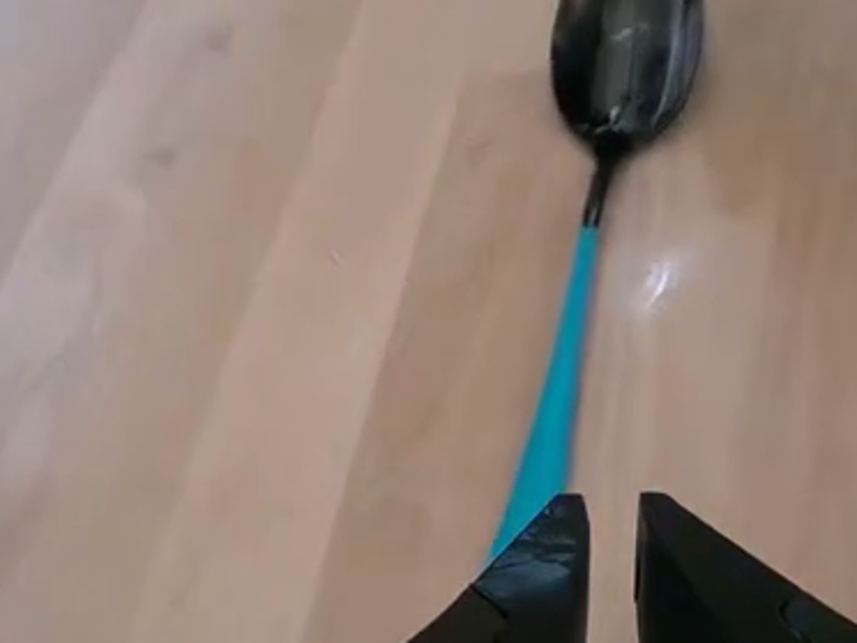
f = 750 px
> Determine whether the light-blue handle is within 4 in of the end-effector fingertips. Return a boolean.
True
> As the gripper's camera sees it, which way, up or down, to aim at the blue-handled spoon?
up
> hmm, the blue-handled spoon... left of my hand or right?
right
